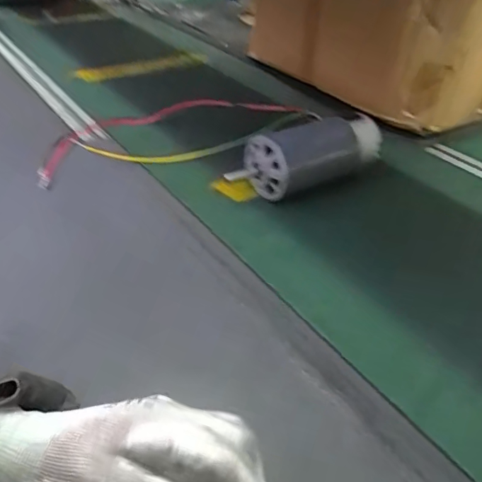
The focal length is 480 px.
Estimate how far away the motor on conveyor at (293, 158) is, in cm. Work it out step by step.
Edge pixels: (227, 180), (375, 123)
Physical span: about 20.9 cm
Span in the image = sqrt((375 - 227)^2 + (180 - 123)^2) = 159 px
Depth = focal length * physical span / span in the image = 480 * 20.9 / 159 = 63.1 cm
